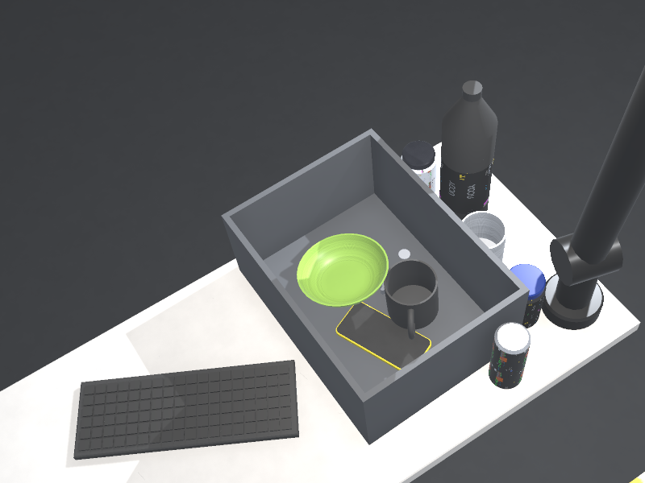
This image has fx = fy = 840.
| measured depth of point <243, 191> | 2.70 m |
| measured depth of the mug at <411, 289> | 1.42 m |
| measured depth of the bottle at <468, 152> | 1.33 m |
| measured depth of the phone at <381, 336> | 1.39 m |
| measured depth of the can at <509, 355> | 1.22 m |
